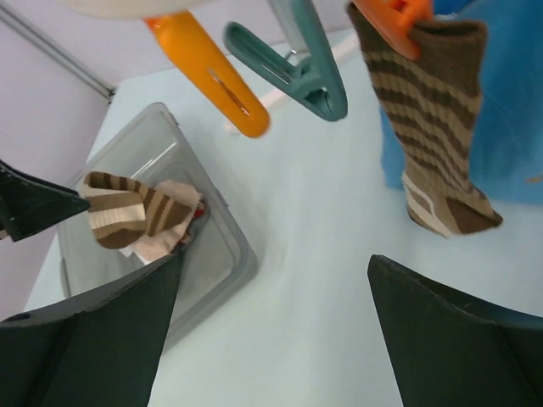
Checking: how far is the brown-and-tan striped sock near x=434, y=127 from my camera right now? Roughly 19.2 cm.
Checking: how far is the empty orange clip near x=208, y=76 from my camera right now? Roughly 13.8 cm.
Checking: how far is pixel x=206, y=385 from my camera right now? Roughly 48.7 cm.
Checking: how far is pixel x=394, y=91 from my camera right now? Roughly 19.1 cm.
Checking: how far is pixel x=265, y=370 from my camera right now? Roughly 45.8 cm.
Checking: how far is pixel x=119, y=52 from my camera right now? Roughly 80.6 cm.
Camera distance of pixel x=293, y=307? Roughly 47.0 cm.
